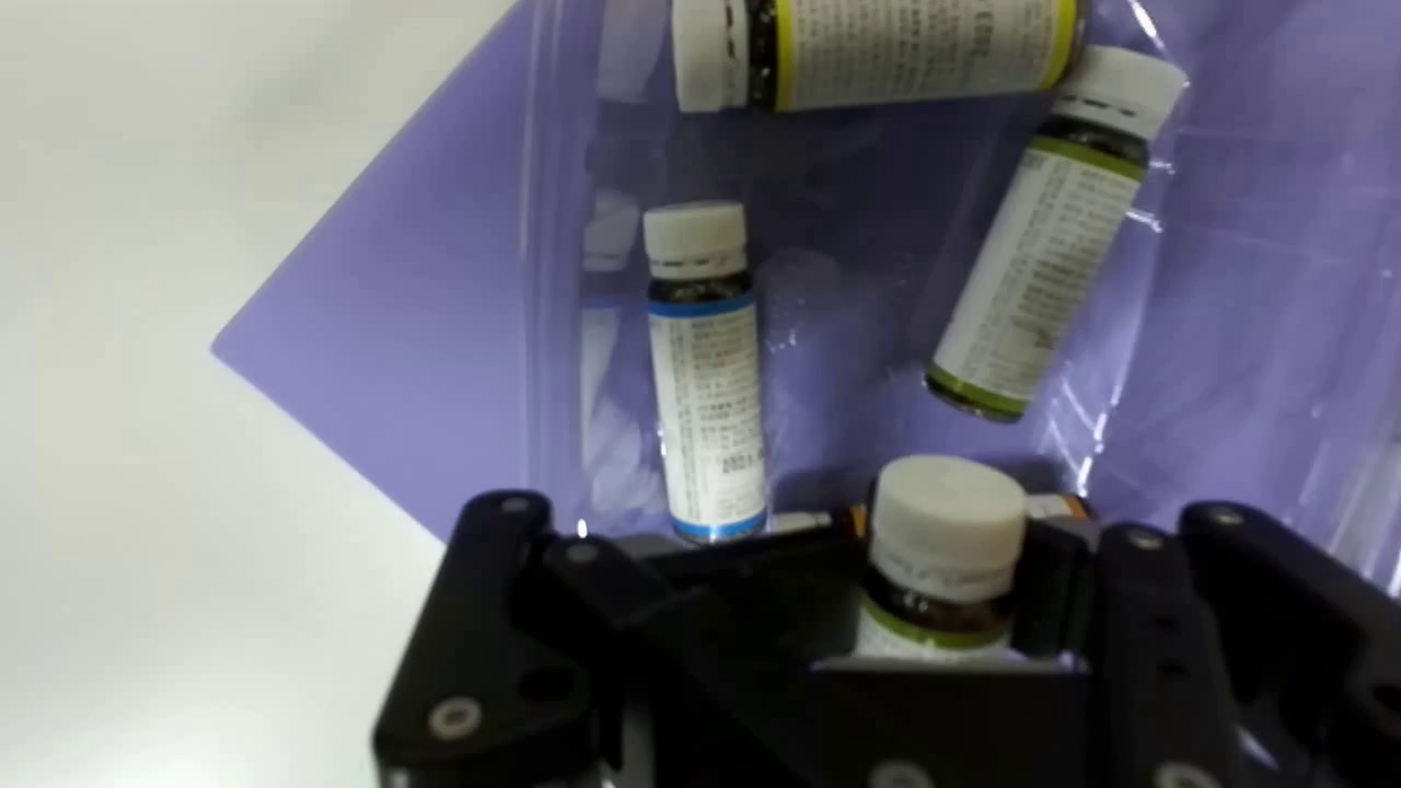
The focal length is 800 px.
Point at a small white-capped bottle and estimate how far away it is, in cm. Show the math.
Position in the image: (703, 310)
Opposite edges: (654, 376), (759, 369)
Apparent size = sqrt((759 - 654)**2 + (376 - 369)**2) = 105 px
True size ~ 2.4 cm
Depth = focal length * true size / apparent size = 800 * 2.4 / 105 = 18.3 cm
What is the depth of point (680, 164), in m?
0.18
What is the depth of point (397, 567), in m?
0.22
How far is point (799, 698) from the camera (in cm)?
8.0
